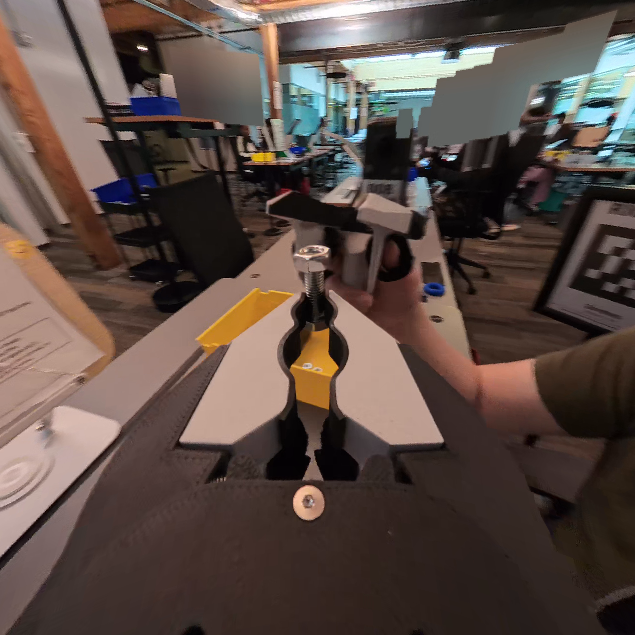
The range from the camera to the spot at (63, 444) is 0.427 m.
Of the spot at (298, 314) and the spot at (29, 571), the one in front from the camera's view is the spot at (298, 314).
Measured from the camera, the spot at (82, 159) is 3.940 m away.
The distance of the spot at (82, 159) from the spot at (29, 571) is about 5.475 m.
From the lens, the spot at (484, 180) is about 1.709 m away.
The spot at (273, 306) lies at roughly 0.647 m from the camera.
